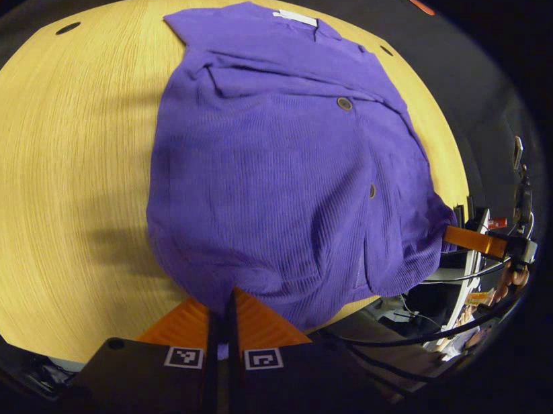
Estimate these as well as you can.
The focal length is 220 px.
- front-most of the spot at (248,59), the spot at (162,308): the spot at (162,308)
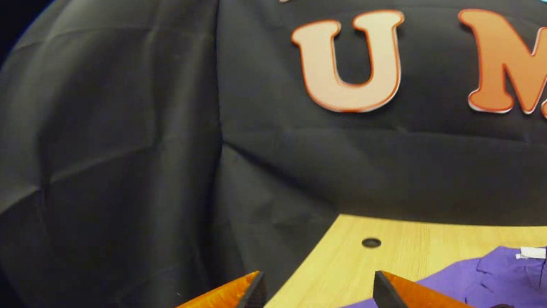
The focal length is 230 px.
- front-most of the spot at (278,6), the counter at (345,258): the counter at (345,258)
